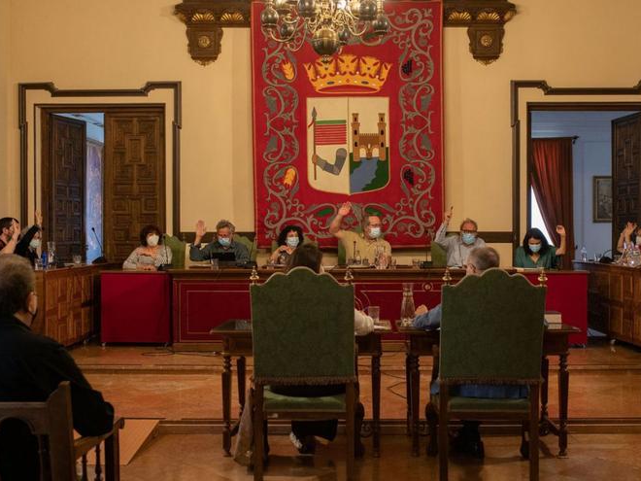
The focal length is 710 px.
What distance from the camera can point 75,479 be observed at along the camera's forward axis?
6.71 ft

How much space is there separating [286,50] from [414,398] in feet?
18.5

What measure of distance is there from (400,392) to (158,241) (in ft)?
12.4

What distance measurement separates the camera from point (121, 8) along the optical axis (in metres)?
8.83

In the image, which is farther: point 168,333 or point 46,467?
point 168,333

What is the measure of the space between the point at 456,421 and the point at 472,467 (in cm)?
52

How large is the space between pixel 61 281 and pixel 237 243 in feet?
6.12

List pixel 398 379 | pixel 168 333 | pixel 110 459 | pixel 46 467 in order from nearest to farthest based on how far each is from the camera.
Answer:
1. pixel 46 467
2. pixel 110 459
3. pixel 398 379
4. pixel 168 333

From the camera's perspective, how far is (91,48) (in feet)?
29.0

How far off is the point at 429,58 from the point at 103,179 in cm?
432

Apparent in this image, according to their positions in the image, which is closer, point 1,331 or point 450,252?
point 1,331

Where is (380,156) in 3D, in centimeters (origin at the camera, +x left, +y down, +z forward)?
(-73, -101, 862)

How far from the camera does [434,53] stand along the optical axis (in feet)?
28.1

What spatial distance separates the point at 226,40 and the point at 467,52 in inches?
116

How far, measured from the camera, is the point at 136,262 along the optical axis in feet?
26.2

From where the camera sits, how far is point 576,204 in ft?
41.1

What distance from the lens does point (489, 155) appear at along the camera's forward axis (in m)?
8.64

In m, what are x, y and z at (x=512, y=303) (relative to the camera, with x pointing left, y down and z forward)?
(-0.94, 0.31, 3.43)

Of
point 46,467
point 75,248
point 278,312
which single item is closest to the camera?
point 46,467

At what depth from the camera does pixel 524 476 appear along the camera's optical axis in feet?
12.2

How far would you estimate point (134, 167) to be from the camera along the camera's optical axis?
901 centimetres

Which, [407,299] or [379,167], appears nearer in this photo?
[407,299]

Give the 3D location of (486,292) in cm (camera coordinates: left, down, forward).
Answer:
(-81, 26, 343)
